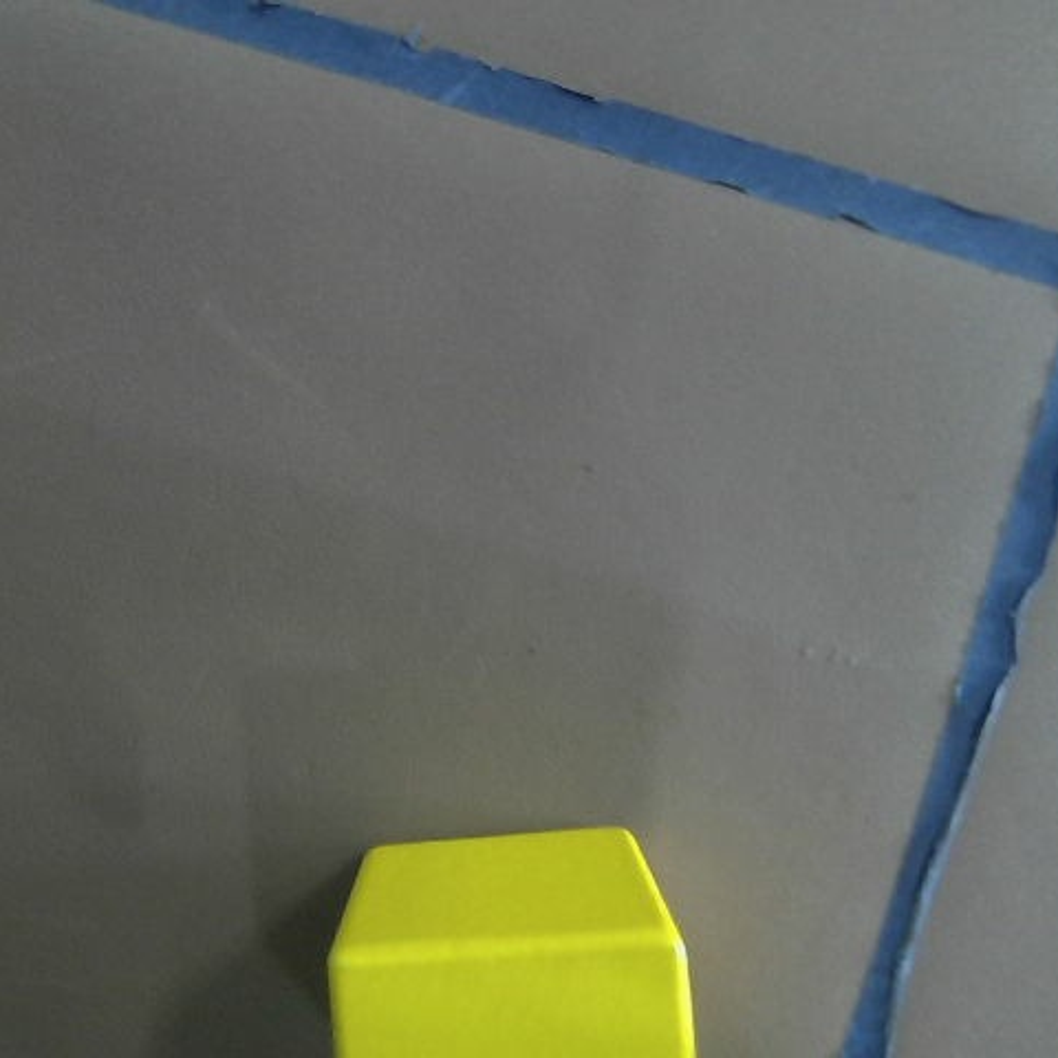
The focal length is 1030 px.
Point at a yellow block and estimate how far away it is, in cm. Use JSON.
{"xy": [523, 946], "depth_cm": 14.3}
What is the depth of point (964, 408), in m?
0.189
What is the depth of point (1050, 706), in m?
0.189
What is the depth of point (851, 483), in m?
0.189
